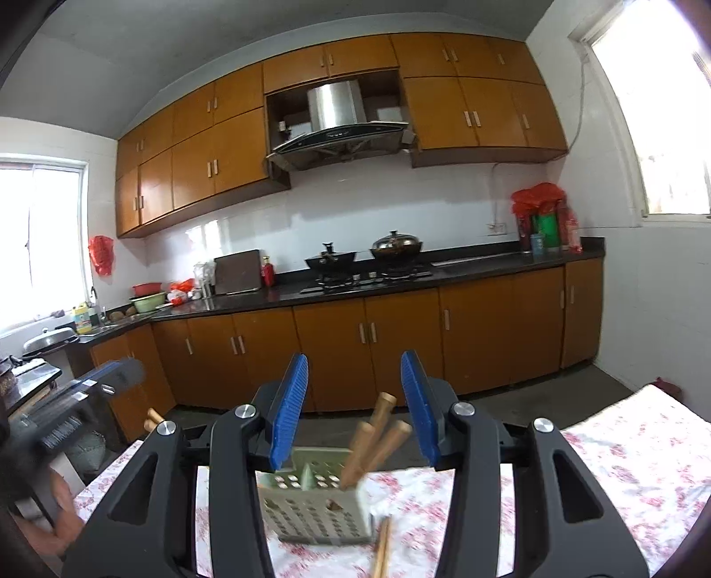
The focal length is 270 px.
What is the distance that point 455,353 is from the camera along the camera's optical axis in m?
1.333

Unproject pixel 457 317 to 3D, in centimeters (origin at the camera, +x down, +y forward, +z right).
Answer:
(14.4, 130.2, 51.2)

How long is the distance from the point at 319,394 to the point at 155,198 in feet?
5.925

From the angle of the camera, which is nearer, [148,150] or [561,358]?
[561,358]

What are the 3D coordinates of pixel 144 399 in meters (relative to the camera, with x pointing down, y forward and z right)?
(0.725, 1.293, -1.378)

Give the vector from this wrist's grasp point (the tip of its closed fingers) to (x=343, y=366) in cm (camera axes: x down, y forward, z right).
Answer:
(37.0, 126.7, -6.0)

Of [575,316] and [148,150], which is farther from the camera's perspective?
[148,150]

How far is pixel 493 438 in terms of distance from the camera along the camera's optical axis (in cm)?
6.6

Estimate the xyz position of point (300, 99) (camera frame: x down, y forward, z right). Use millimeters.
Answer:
(-1301, 1533, -377)

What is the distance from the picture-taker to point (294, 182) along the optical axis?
5.972 feet

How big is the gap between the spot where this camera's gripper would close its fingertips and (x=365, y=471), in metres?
0.126

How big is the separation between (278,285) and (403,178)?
1.132 metres

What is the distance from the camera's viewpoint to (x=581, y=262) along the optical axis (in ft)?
3.832

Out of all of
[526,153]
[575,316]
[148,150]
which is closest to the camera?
[575,316]

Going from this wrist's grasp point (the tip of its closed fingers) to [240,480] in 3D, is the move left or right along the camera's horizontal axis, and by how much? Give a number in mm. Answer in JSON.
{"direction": "left", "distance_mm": 31}

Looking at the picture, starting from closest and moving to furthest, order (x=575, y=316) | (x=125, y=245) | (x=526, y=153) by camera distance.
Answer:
(x=575, y=316), (x=526, y=153), (x=125, y=245)

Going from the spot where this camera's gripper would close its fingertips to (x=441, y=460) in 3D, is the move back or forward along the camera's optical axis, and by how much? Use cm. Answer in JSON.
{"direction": "back", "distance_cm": 6.1}

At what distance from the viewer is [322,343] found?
4.543ft

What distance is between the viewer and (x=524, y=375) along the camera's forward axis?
4.323 ft

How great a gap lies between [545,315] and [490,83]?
1475 mm

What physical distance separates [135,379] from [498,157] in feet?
6.601

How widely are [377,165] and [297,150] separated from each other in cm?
60.3

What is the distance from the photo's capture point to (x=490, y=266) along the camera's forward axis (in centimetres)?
137.2

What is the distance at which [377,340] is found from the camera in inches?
53.44

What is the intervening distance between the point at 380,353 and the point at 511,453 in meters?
1.332

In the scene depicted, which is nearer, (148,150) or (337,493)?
(337,493)

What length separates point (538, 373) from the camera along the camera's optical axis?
1306 mm
